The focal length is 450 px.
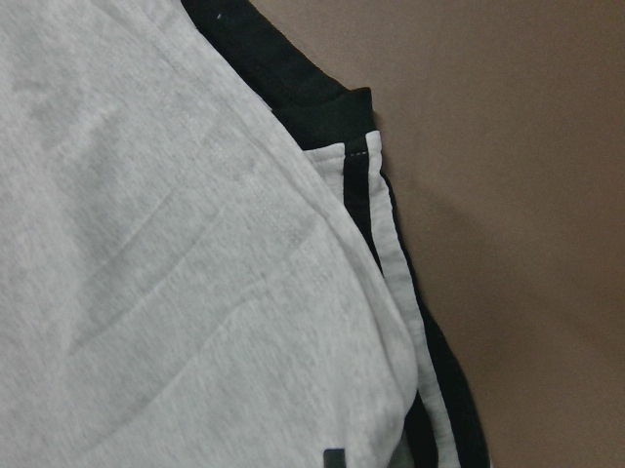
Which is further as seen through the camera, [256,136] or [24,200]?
[24,200]

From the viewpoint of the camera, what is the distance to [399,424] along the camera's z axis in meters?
0.168

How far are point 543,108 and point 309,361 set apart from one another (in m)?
0.147

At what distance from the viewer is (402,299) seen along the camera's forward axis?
19.0 centimetres

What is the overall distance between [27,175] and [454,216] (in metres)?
0.217

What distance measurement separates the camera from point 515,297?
0.186 m

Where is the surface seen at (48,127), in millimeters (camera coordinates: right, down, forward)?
(-140, -56, 237)

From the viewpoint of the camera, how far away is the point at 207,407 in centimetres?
20.4

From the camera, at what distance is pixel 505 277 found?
187mm

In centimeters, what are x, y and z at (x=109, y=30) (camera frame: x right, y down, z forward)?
(-10.7, -10.6, 23.6)

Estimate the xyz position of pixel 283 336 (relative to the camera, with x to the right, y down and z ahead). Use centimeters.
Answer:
(-1.3, 4.6, 19.9)

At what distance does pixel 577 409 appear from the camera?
177mm

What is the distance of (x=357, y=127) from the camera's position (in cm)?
19.9

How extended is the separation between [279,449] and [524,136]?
170mm

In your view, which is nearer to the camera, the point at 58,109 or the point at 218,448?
the point at 218,448

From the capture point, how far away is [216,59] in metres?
0.221

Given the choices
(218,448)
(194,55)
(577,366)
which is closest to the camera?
(577,366)

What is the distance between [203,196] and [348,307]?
8.7 centimetres

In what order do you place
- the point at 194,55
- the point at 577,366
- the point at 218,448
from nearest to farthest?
the point at 577,366
the point at 218,448
the point at 194,55

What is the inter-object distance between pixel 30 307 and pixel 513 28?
0.872ft

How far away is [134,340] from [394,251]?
13.0cm

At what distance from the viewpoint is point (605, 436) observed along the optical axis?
17.4 cm

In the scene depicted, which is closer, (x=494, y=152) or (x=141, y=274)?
(x=494, y=152)
